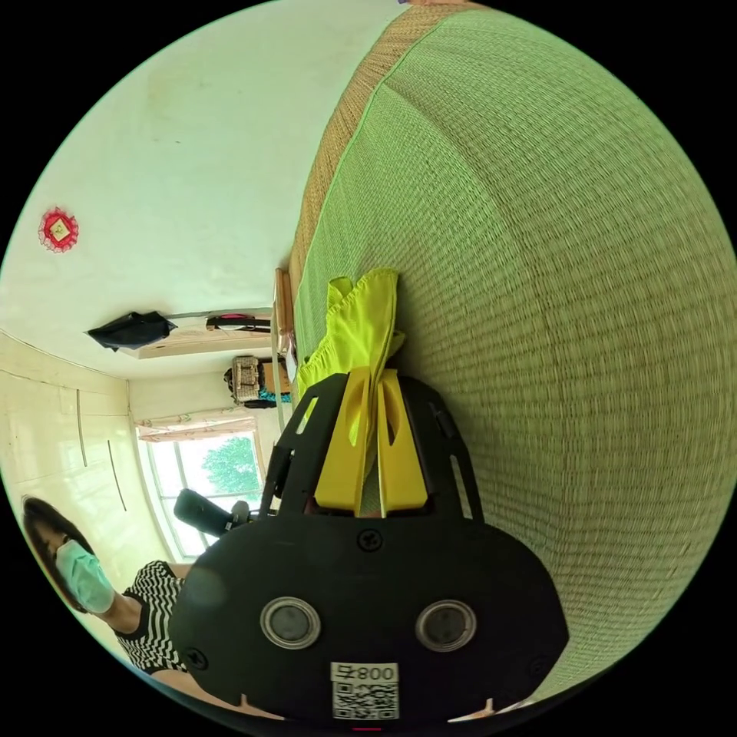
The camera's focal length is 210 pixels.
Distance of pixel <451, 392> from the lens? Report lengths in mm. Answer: About 132mm.
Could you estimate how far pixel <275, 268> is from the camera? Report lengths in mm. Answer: 920mm, roughly.
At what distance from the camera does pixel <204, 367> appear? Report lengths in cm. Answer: Estimated at 238.1cm.
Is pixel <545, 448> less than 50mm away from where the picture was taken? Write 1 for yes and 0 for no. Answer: 0
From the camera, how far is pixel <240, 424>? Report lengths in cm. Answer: Somewhere near 276.1cm.
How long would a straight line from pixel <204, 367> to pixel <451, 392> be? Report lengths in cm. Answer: I get 320.4cm.
